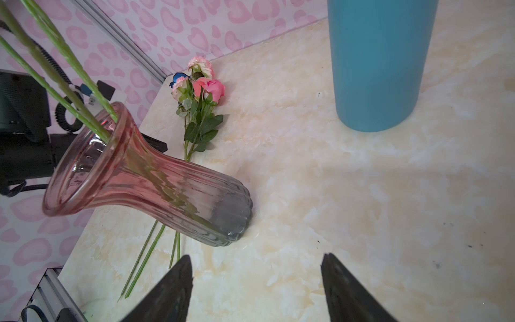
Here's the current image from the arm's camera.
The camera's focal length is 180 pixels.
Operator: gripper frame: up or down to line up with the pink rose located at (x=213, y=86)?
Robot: Up
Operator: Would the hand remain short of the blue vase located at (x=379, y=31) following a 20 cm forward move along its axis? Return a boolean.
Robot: False
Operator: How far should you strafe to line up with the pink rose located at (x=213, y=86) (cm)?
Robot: Left 9.5 cm
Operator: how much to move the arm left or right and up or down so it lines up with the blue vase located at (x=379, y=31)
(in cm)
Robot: Right 10.7 cm; up 11.1 cm
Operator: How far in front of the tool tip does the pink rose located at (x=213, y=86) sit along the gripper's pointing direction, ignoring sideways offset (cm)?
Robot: 39.5 cm
